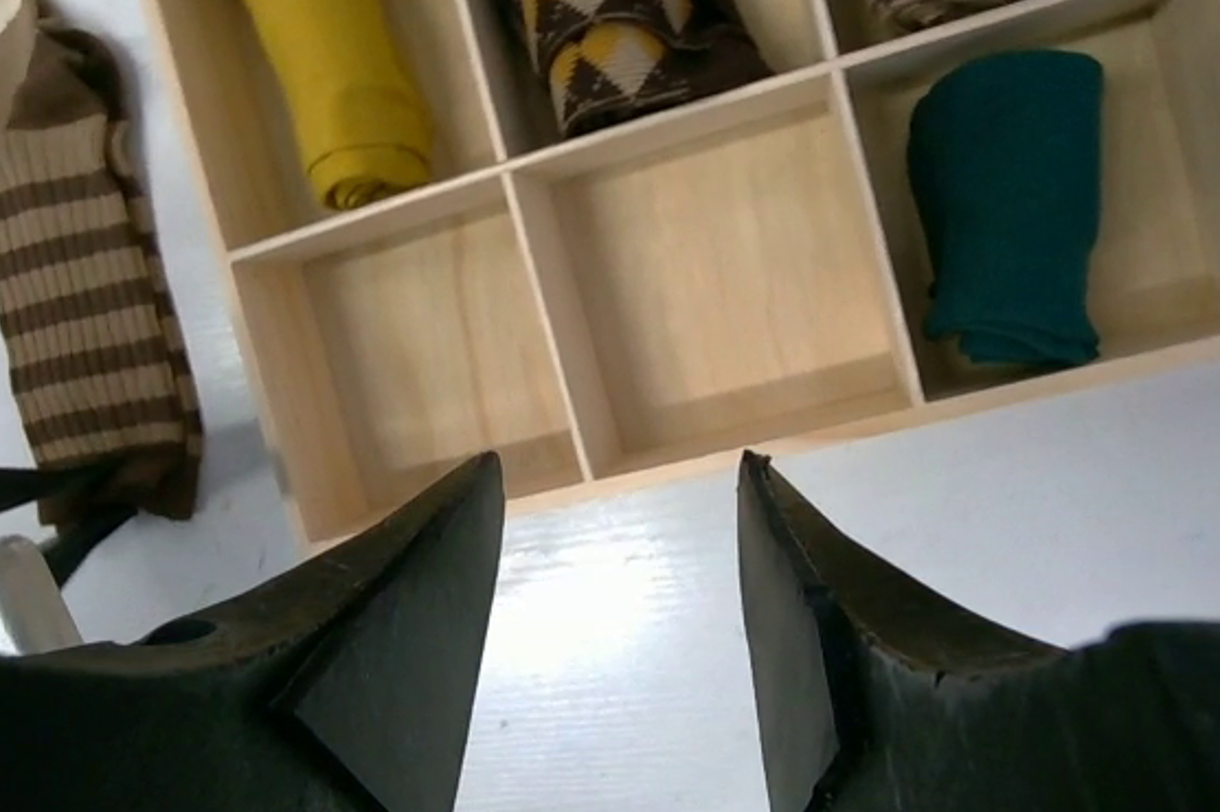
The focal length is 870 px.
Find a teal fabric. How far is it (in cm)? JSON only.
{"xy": [1008, 132], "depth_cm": 25.4}
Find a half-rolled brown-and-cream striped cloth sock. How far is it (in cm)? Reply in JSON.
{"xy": [27, 121], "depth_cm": 35.6}
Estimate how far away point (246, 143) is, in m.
0.327
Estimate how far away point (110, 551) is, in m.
0.380
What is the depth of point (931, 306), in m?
0.272
